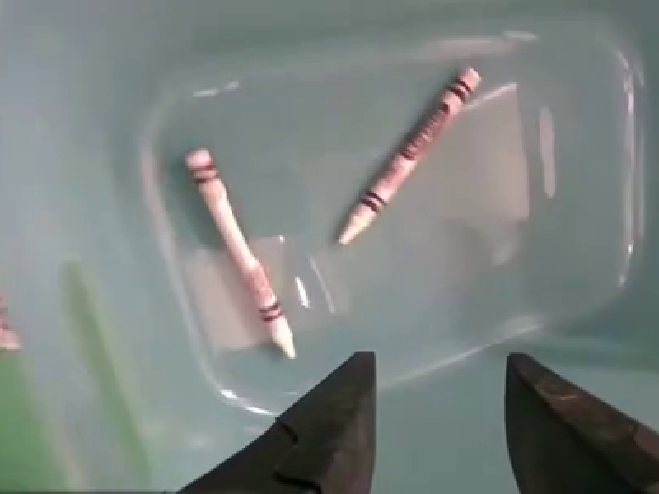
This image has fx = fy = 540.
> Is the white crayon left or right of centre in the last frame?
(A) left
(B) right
A
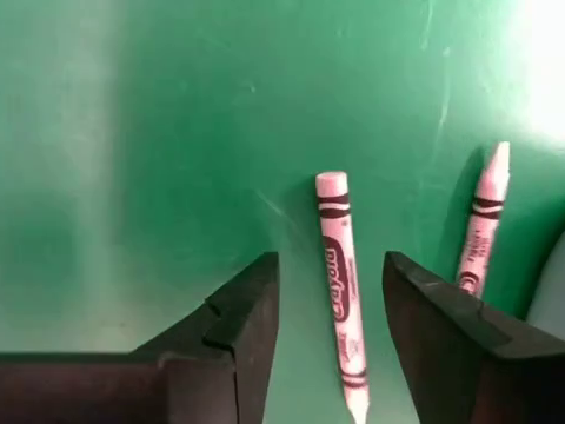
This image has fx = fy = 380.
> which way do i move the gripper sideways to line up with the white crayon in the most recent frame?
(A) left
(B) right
B
